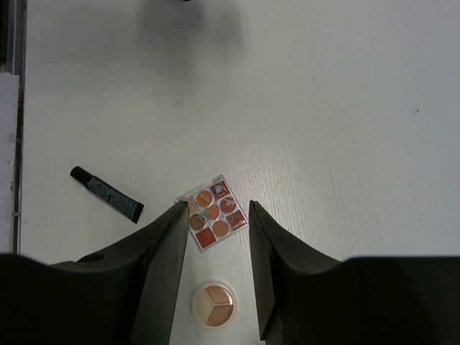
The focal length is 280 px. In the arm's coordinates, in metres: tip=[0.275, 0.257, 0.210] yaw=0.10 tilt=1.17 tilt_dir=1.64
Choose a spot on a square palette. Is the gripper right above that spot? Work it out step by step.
Square palette: pixel (218, 215)
Where the gripper would land: (213, 236)
Error right in the picture ~ 0.004 m
Error up in the picture ~ 0.025 m
Picture right, in the arm's axes = (cos(yaw), sin(yaw)) = (cos(0.10), sin(0.10)) = (0.995, 0.100)
Picture up, in the arm's axes = (-sin(yaw), cos(yaw)) = (-0.100, 0.995)
Move = error right * picture right + error up * picture up = 0.004 * (0.995, 0.100) + 0.025 * (-0.100, 0.995) = (0.001, 0.025) m
Goal = tip + move = (0.275, 0.257) + (0.001, 0.025) = (0.276, 0.282) m
Length of the move = sqrt(0.001**2 + 0.025**2) = 0.025 m
Lined up (within 0.02 m)? 0.025 >= 0.02, so no
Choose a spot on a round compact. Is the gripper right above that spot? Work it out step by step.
Round compact: pixel (214, 301)
Where the gripper would land: (213, 236)
Error right in the picture ~ 0.002 m
Error up in the picture ~ -0.071 m
Picture right, in the arm's axes = (cos(yaw), sin(yaw)) = (cos(0.10), sin(0.10)) = (0.995, 0.100)
Picture up, in the arm's axes = (-sin(yaw), cos(yaw)) = (-0.100, 0.995)
Move = error right * picture right + error up * picture up = 0.002 * (0.995, 0.100) + (-0.071) * (-0.100, 0.995) = (0.009, -0.070) m
Goal = tip + move = (0.275, 0.257) + (0.009, -0.070) = (0.284, 0.187) m
Length of the move = sqrt(0.009**2 + (-0.070)**2) = 0.071 m
Lined up (within 0.02 m)? 0.071 >= 0.02, so no
